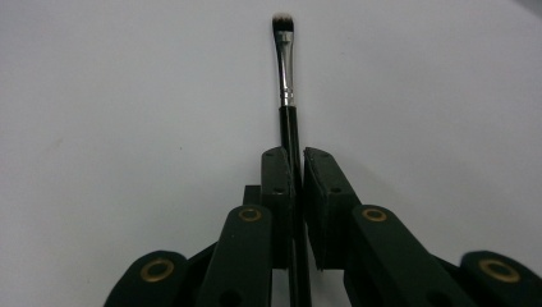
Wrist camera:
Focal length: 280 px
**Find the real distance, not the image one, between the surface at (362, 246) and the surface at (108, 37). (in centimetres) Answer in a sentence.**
The surface at (108, 37) lies at a distance from the surface at (362, 246) of about 14.5 centimetres.

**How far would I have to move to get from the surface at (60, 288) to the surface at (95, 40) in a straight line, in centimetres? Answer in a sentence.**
As the crow flies, the surface at (60, 288) to the surface at (95, 40) is 10.9 centimetres.

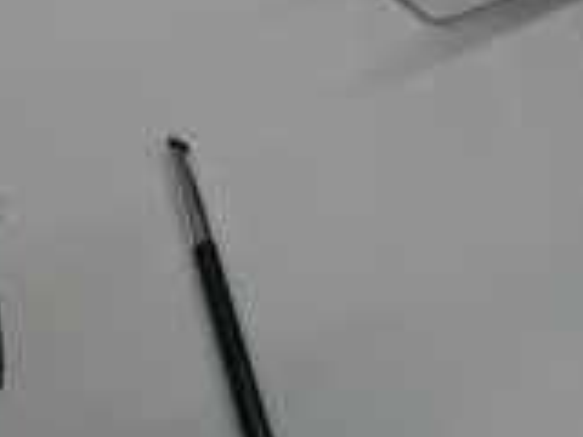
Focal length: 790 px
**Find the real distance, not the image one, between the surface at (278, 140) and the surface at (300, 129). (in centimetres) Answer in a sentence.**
The surface at (300, 129) lies at a distance from the surface at (278, 140) of about 1.0 centimetres.

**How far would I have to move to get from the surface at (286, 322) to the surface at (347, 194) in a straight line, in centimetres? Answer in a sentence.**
As the crow flies, the surface at (286, 322) to the surface at (347, 194) is 5.5 centimetres.

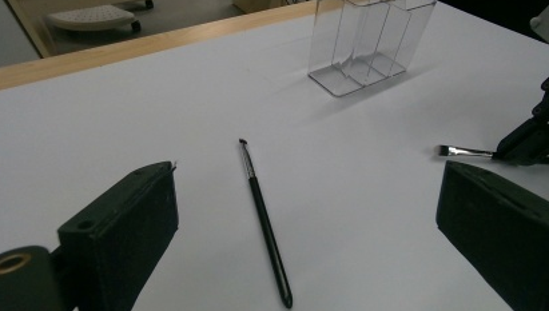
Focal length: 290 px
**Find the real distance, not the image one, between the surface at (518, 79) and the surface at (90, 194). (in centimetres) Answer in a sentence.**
The surface at (90, 194) lies at a distance from the surface at (518, 79) of about 50.4 centimetres.

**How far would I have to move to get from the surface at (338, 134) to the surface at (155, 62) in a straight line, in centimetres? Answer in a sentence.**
As the crow flies, the surface at (338, 134) to the surface at (155, 62) is 24.7 centimetres.

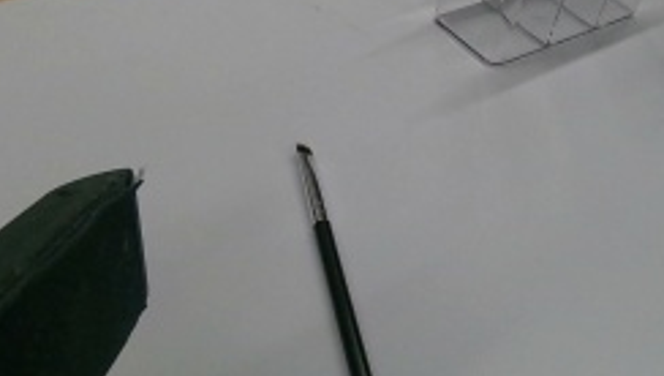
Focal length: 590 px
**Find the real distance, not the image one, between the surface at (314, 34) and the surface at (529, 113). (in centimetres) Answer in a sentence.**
The surface at (529, 113) lies at a distance from the surface at (314, 34) of about 13.2 centimetres.

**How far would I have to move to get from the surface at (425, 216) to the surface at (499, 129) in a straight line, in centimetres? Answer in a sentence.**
As the crow flies, the surface at (425, 216) to the surface at (499, 129) is 7.2 centimetres.

